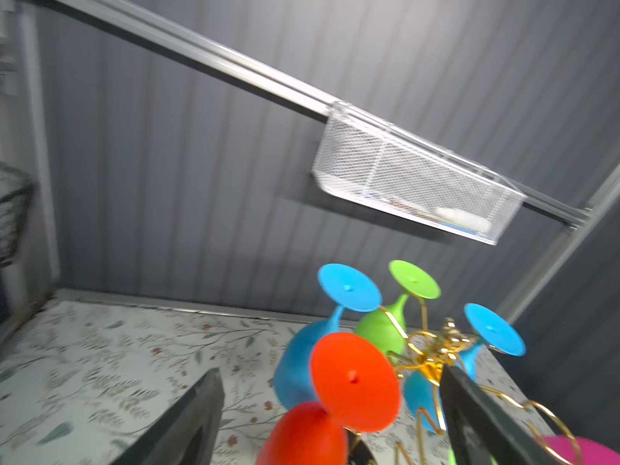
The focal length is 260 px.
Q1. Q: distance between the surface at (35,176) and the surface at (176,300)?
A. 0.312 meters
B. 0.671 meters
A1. A

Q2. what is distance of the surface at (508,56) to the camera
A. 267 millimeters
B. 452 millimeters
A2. B

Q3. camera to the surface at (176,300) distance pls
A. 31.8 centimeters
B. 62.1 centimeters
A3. B

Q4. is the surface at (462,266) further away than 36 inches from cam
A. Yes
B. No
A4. B

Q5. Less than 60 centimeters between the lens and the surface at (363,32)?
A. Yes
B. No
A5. A

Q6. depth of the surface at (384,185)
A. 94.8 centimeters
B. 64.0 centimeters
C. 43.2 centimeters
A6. C

